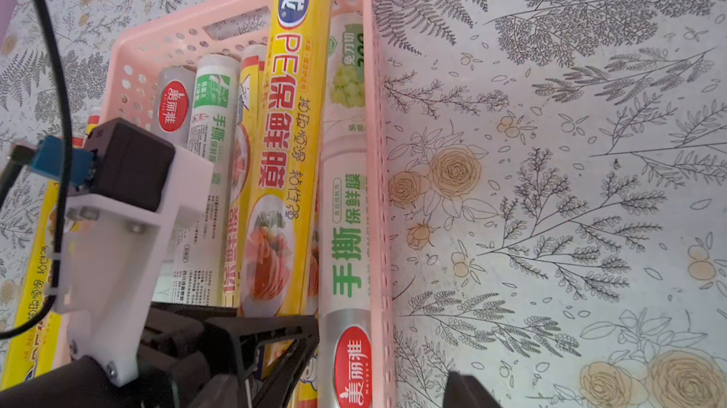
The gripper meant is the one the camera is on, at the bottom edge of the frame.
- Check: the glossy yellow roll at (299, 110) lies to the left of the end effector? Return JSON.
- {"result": true}
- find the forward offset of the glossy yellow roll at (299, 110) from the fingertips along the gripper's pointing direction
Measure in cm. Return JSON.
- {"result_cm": 16.0}
